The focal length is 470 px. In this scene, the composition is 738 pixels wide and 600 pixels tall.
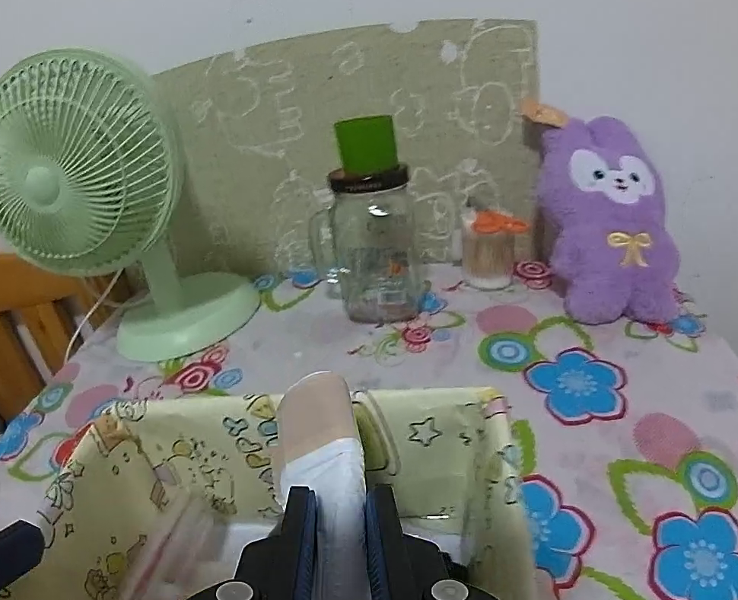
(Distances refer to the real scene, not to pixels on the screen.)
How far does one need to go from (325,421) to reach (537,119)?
0.427 meters

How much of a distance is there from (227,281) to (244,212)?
91 millimetres

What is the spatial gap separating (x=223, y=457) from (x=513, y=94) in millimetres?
457

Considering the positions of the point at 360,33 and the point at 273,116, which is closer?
the point at 360,33

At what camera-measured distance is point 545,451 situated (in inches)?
10.93

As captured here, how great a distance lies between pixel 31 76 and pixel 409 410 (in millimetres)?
381

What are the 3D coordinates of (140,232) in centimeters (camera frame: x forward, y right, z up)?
(37.0, -19.5, 6.5)

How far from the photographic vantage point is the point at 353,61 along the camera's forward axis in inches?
18.43

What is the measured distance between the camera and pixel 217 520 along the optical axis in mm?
226

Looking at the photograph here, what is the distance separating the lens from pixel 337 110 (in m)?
0.496

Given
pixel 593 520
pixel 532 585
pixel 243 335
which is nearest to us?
pixel 532 585

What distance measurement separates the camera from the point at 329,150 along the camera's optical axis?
51.8 centimetres

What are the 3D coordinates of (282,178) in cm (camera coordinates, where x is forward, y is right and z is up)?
(53.9, -9.9, 14.6)

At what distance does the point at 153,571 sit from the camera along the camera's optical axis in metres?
0.177

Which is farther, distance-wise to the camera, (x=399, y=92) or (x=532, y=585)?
(x=399, y=92)

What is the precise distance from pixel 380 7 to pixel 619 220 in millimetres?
321

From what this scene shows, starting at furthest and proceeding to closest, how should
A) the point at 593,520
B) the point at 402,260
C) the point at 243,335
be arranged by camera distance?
the point at 243,335, the point at 402,260, the point at 593,520

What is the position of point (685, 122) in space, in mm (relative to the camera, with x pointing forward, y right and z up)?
(436, 372, 228)

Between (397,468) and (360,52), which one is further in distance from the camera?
(360,52)

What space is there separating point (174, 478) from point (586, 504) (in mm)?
237

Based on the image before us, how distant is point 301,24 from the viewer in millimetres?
451

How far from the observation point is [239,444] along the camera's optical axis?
0.680ft

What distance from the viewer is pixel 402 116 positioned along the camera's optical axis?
19.37 inches
